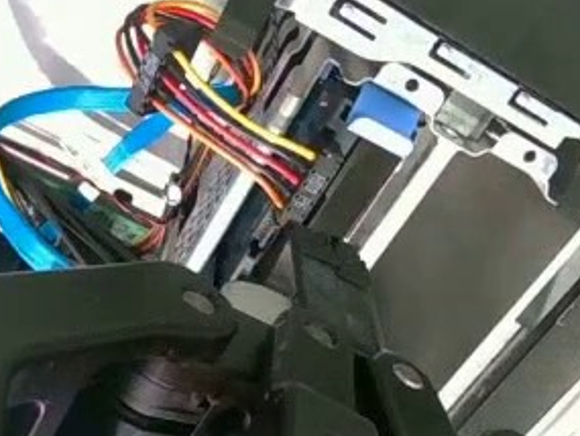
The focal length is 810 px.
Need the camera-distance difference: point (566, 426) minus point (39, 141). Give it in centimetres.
14.4

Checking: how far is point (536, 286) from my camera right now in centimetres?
21.3

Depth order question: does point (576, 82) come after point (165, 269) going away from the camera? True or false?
True.

